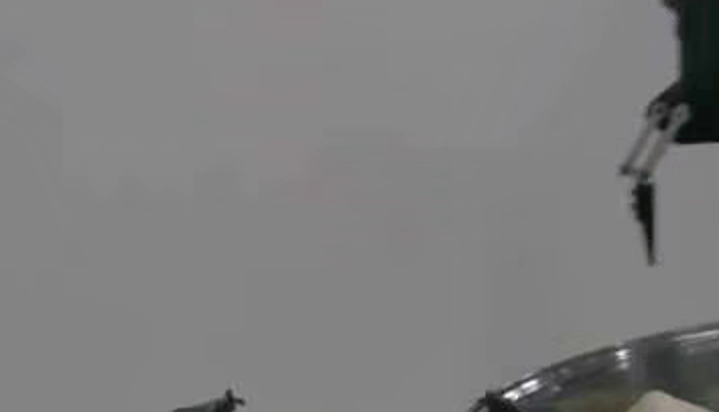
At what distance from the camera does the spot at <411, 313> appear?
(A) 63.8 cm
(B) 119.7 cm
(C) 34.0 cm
(A)
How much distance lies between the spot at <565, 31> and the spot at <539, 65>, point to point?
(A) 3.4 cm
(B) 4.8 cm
(B)
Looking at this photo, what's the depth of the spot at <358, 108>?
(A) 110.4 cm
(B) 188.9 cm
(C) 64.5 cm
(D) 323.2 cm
(C)
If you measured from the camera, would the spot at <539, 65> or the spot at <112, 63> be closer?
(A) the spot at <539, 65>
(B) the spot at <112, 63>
(B)
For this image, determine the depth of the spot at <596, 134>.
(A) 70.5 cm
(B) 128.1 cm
(A)
